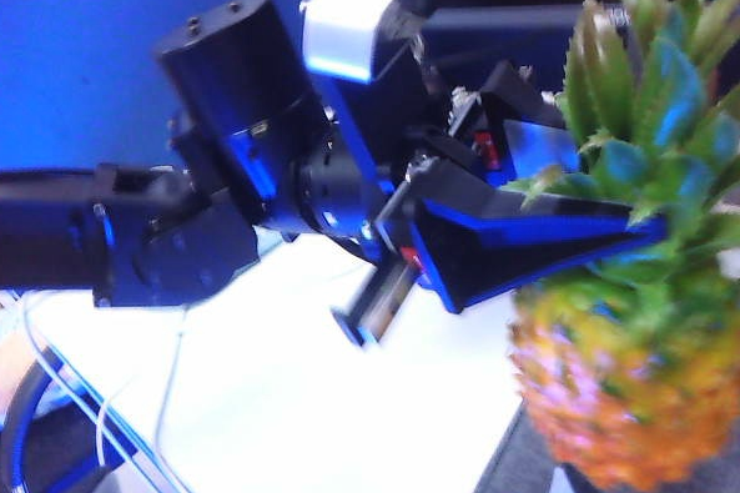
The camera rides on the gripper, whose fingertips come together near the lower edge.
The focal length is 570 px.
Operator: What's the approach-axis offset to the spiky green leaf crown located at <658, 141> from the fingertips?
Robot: 12.4 cm
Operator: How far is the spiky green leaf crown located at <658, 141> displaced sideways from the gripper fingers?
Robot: right 9.8 cm
